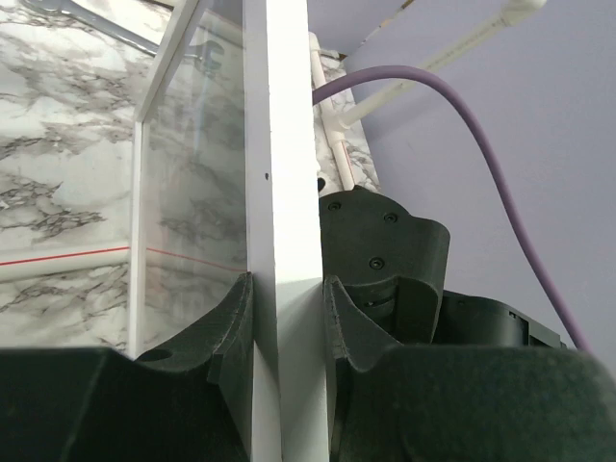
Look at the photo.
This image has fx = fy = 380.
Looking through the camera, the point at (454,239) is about 29.4 inches away.
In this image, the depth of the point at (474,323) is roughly 8.2 inches.
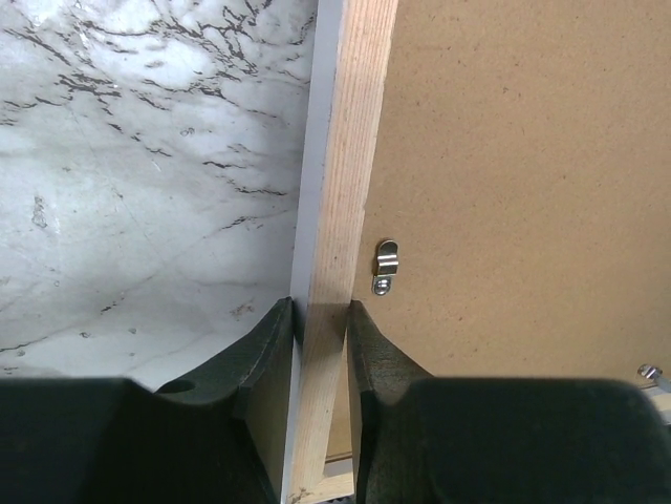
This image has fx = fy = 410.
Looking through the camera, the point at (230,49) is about 4.9 inches away.
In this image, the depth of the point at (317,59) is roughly 5.0 inches.
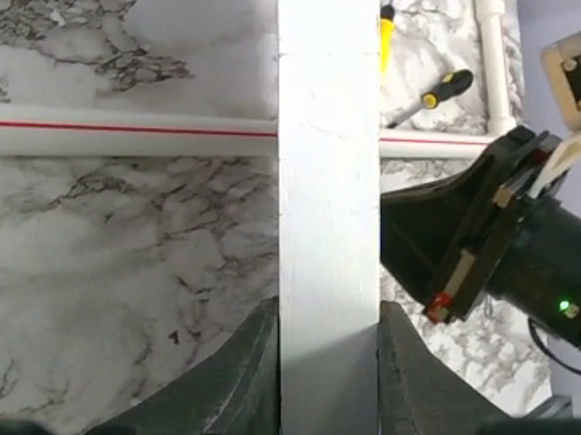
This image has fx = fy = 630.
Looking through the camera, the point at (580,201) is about 32.0 inches away.
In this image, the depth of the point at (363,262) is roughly 4.9 inches.
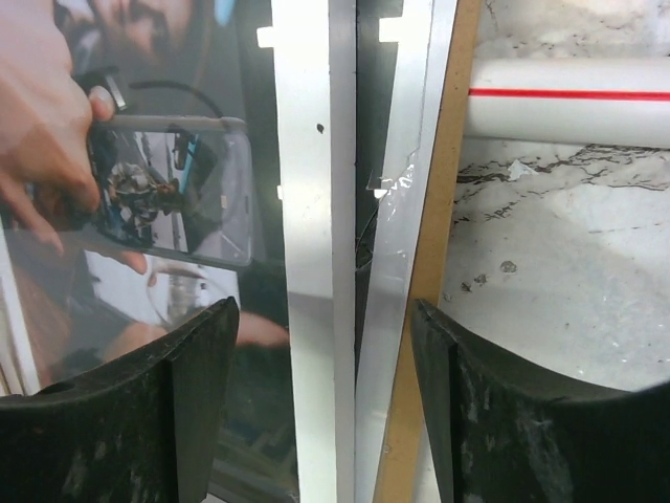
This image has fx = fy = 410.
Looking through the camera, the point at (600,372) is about 6.2 inches away.
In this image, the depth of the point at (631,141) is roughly 4.8 inches.
